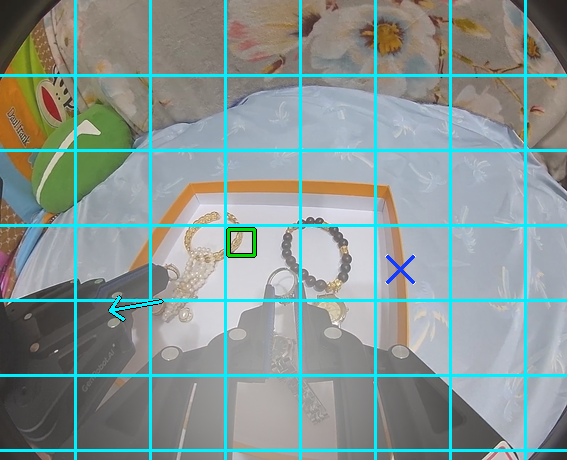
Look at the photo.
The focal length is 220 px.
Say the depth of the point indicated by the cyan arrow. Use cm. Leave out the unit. 7.9
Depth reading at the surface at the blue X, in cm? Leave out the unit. 12.8
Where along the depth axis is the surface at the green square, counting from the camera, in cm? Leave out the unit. 19.6
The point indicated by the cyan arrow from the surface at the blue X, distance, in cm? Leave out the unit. 17.0
